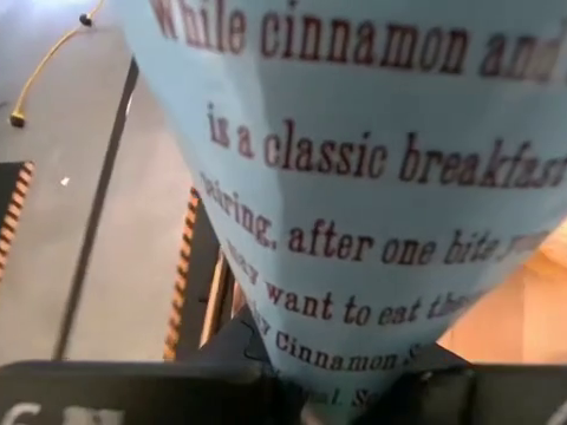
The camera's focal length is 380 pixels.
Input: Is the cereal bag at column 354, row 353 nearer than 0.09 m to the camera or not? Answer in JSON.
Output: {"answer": true}
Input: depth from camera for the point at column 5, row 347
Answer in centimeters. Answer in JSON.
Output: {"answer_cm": 166.2}
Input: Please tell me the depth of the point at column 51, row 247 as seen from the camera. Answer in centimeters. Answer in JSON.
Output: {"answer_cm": 174.3}
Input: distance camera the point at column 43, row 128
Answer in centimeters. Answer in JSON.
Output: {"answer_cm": 203.5}
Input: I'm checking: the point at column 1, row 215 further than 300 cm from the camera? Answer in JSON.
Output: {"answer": false}
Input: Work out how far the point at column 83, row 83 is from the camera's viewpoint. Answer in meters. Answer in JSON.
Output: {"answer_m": 2.019}
